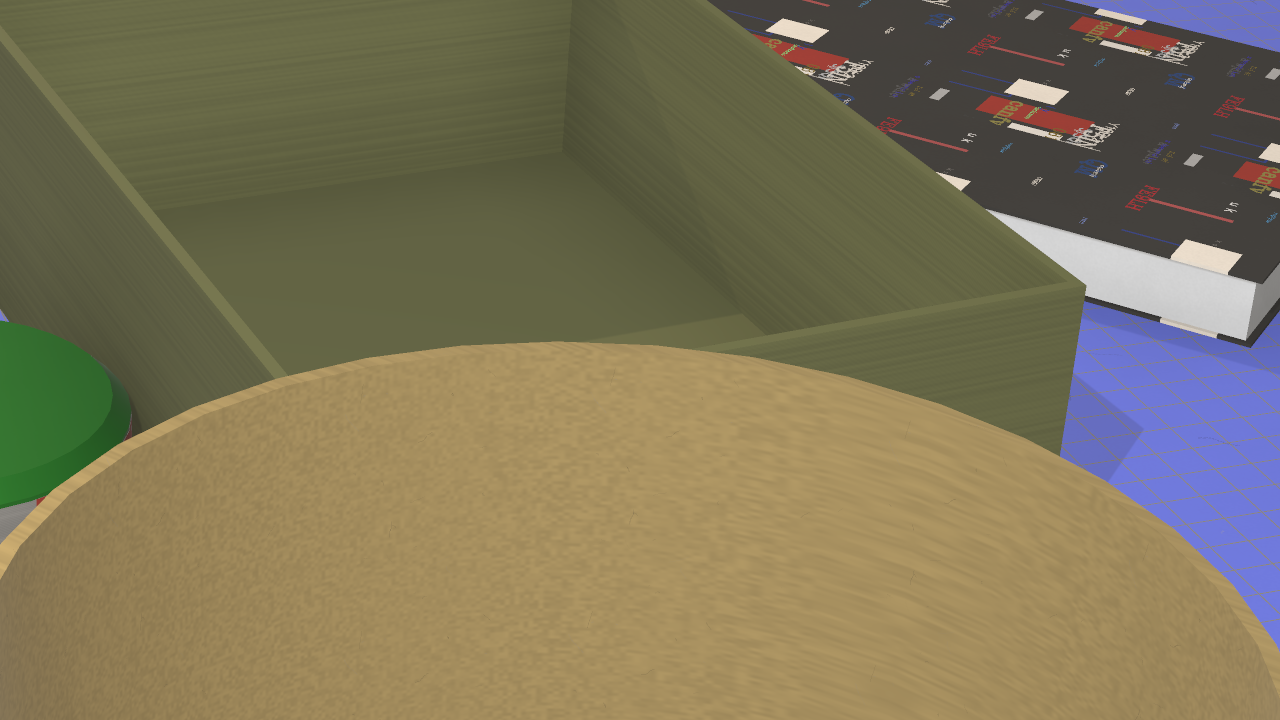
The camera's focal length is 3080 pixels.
Is it the spot at pixel (398, 51) or the spot at pixel (845, 381) that's closer to the camera? -> the spot at pixel (845, 381)
Quick one: the spot at pixel (165, 406) nearer the lens than the spot at pixel (813, 529)? Reply YES or NO. -> NO
Please compute the straight-line distance between the spot at pixel (845, 381) and the spot at pixel (398, 51). -> about 0.34 m
From where this photo was taken, how far away is the spot at pixel (201, 508)? -> about 0.52 m
